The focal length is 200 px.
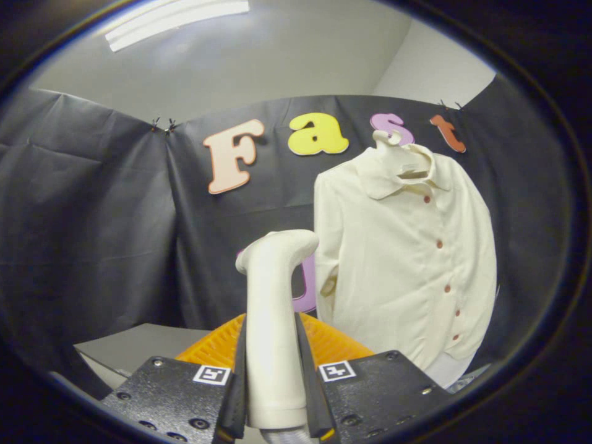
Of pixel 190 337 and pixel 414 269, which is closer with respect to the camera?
pixel 414 269

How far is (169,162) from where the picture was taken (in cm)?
71.9

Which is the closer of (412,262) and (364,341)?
(364,341)

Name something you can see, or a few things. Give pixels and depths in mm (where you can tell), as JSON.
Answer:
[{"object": "white hanger", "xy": [391, 145]}, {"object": "orange ribbed basket", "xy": [335, 345], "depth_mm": 91}, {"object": "shirt", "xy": [406, 259], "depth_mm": 312}, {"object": "small square marker", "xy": [211, 374], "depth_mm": 54}, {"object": "steamer", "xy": [273, 320], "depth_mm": 104}, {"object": "black cloth wall", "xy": [78, 228]}]

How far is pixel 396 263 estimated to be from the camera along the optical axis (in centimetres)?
31.0

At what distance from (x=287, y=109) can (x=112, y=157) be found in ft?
2.479

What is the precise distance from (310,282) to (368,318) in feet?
1.139

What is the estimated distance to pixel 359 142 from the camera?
73.6 cm

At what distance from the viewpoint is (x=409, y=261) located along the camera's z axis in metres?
0.310

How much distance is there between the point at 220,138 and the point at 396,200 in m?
0.715

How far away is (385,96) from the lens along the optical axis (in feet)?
2.665

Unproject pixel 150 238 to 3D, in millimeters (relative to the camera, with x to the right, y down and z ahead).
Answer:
(-473, 57, 534)

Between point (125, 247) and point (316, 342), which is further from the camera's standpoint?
point (125, 247)

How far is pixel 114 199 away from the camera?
455 millimetres

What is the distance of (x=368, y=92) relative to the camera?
1877 millimetres

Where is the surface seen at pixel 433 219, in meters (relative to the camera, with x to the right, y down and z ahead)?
(0.271, -0.010, 0.332)

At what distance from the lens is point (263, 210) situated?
67.2 cm

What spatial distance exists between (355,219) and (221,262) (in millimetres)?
522
